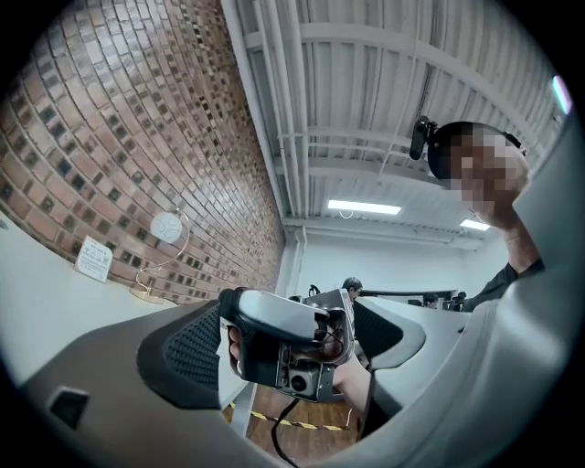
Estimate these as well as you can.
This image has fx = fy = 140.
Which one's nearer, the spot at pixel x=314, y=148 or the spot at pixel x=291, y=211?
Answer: the spot at pixel x=314, y=148
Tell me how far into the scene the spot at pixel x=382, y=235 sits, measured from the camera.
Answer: 2.92 m
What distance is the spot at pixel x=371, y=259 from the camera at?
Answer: 3.05 m
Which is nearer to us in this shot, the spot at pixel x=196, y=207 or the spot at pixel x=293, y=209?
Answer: the spot at pixel x=196, y=207
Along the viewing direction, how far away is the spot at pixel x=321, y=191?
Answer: 2.73 m
